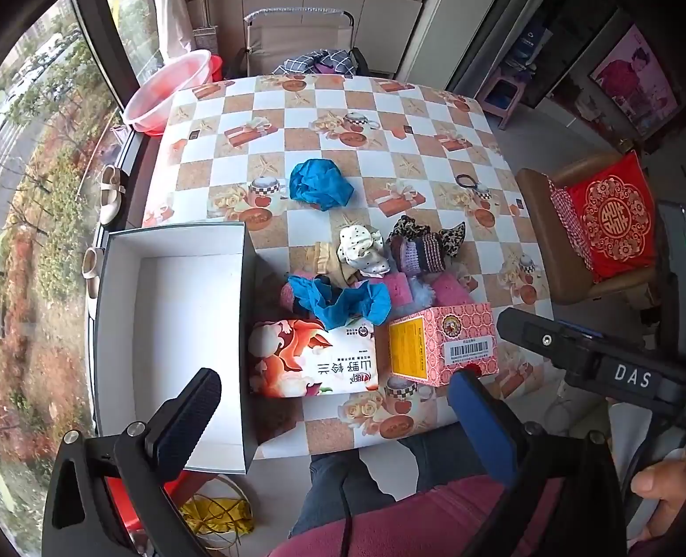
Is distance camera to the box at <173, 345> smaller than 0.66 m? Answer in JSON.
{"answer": true}
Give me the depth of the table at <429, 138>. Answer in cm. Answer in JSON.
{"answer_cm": 50.6}
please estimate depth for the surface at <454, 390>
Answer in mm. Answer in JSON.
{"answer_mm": 102}
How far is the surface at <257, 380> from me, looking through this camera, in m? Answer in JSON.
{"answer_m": 0.277}
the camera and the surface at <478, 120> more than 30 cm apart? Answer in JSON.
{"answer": true}
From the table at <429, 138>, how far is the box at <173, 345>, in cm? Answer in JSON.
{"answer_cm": 60.9}
